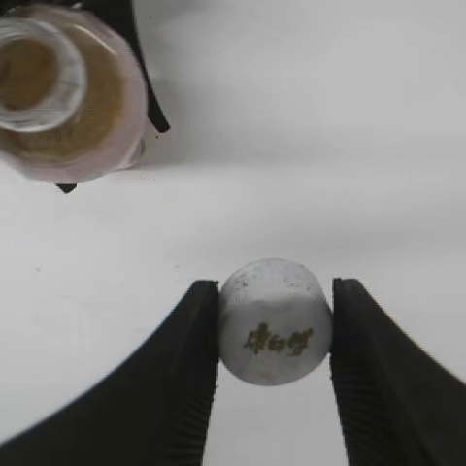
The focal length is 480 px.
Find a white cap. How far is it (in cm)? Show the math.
Position in the image: (275, 323)
Opposite edges: (276, 258), (276, 385)
Size in the image = 385 − 258 = 127 px
True size ≈ 3.0 cm
Depth = focal length × true size ÷ size in the image = 480 × 3.0 ÷ 127 = 11.3 cm
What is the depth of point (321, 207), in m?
0.37
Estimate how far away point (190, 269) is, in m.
0.35
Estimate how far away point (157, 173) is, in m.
0.34
